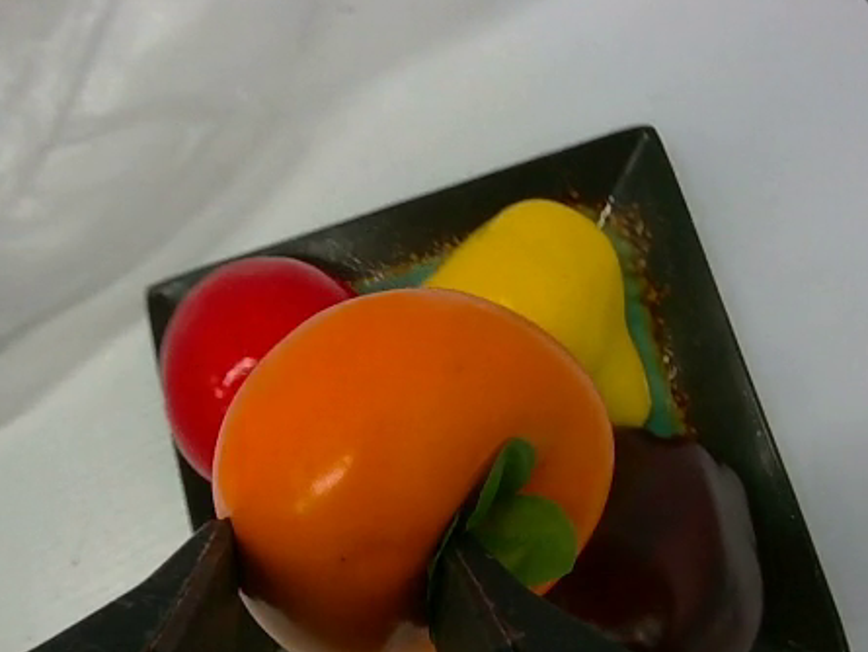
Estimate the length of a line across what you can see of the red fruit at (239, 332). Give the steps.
Actual size ≈ 6.7 cm
Edge pixels: (170, 424), (294, 260)
Size in the image = sqrt((294 - 170)^2 + (424 - 260)^2) = 206 px
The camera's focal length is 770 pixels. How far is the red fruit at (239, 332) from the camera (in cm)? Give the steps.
Depth = focal length * actual size / size in the image = 770 * 6.7 / 206 = 25.0 cm
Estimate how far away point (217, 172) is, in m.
0.328
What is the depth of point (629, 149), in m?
0.279
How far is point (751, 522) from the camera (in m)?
0.256
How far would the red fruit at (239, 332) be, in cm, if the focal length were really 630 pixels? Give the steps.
Depth = focal length * actual size / size in the image = 630 * 6.7 / 206 = 20.5 cm
